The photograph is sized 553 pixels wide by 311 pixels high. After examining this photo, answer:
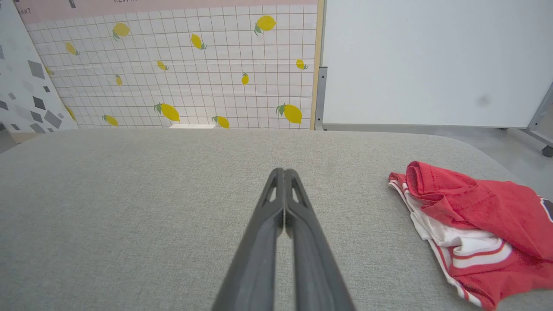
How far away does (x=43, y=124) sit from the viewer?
1.134 m

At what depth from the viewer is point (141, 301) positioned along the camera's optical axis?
0.188 m

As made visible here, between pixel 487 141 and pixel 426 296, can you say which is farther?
pixel 487 141

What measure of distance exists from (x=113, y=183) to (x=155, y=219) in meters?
0.119

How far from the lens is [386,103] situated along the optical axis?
1.063m

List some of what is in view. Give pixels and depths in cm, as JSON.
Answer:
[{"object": "plain white wall", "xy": [431, 60], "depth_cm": 94.0}]

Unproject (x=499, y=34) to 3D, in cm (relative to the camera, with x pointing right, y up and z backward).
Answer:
(94.6, 51.2, -85.4)

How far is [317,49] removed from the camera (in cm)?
81.3

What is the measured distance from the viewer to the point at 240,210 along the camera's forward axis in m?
0.267

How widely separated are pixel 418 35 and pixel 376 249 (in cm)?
103.6

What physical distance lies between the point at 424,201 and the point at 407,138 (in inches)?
9.44

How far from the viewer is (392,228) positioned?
24.4 centimetres

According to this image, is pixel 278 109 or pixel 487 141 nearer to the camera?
pixel 278 109

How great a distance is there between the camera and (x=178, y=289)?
19.6cm

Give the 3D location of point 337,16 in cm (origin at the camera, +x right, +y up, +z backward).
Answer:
(25.6, 58.4, -88.9)

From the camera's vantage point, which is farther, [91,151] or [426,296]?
[91,151]

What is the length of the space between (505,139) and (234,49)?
145.3 cm

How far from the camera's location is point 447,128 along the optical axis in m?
1.119
